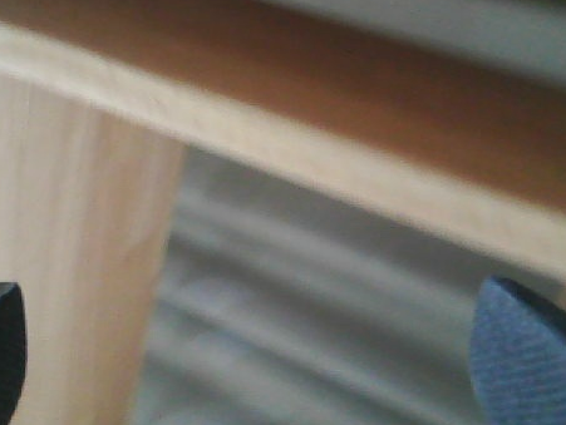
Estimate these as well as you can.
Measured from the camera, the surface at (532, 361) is 10.5 cm away.
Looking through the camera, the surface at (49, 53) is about 20.3 cm away.
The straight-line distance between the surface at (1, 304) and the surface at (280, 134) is 8.5 cm.
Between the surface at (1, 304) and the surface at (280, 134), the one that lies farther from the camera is the surface at (280, 134).
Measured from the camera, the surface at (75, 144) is 36.5 cm away.
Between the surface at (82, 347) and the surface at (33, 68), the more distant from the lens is the surface at (82, 347).
